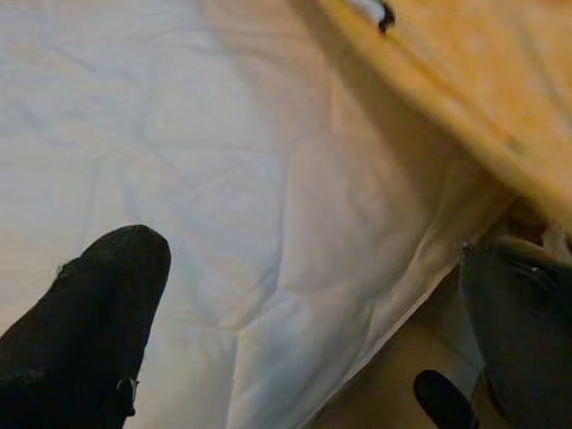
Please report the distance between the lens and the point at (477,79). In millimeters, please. 240 millimeters
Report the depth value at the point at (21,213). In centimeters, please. 27.6 centimeters
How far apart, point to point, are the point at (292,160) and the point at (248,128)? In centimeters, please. 3.6 centimeters
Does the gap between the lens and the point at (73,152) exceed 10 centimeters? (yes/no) Yes
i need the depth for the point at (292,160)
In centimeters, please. 29.8 centimeters
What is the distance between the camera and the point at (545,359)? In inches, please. 2.9 inches
